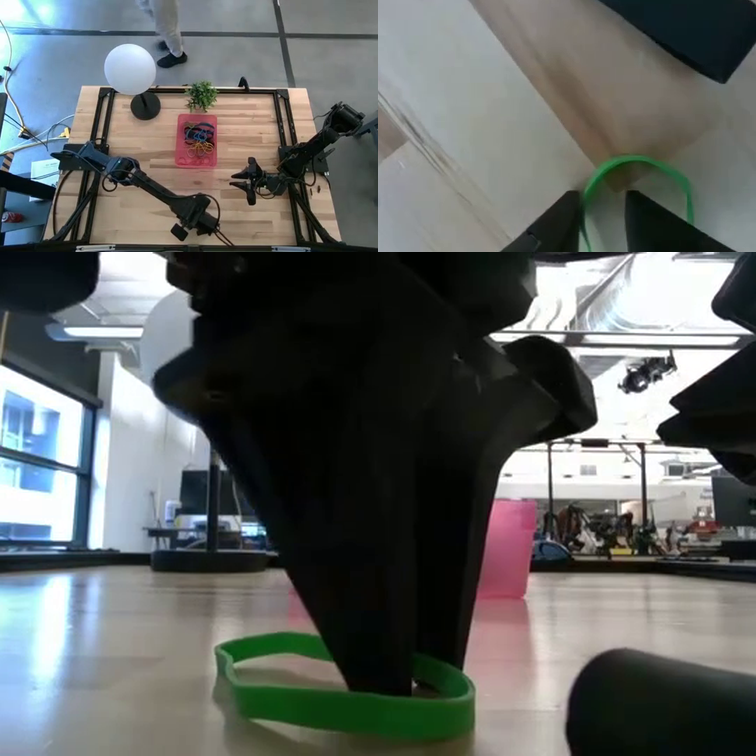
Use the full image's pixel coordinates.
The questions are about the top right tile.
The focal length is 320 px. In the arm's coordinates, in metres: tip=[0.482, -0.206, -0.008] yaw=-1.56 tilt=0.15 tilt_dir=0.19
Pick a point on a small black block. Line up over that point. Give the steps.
Small black block: at (675, 12)
Going straight down, the gripper lands at: (608, 207)
Offset right in the picture ≈ 0.015 m
Offset up in the picture ≈ 0.059 m
Picture right, in the arm's axes = (cos(yaw), sin(yaw)) = (cos(-1.56), sin(-1.56)) = (0.011, -1.000)
Picture up, in the arm's axes = (-sin(yaw), cos(yaw)) = (1.000, 0.011)
Move = offset right × picture right + offset up × picture up = 0.015 × (0.011, -1.000) + 0.059 × (1.000, 0.011) = (0.059, -0.014) m
Target = tip + move = (0.482, -0.206) + (0.059, -0.014) = (0.541, -0.220) m
Distance to move = √(0.059² + (-0.014)²) = 0.061 m
Lined up already (within 0.02 m)? 0.061 ≥ 0.02, so no
